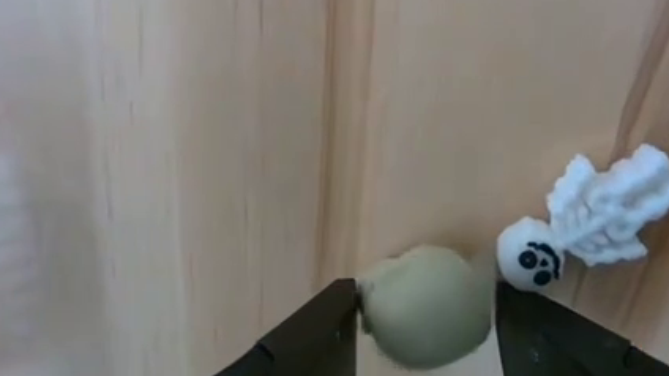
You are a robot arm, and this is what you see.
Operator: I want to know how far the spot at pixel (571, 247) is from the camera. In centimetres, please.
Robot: 9.1 cm
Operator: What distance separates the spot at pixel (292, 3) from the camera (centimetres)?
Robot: 9.7 cm
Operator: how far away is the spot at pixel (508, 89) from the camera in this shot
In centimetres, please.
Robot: 9.3 cm
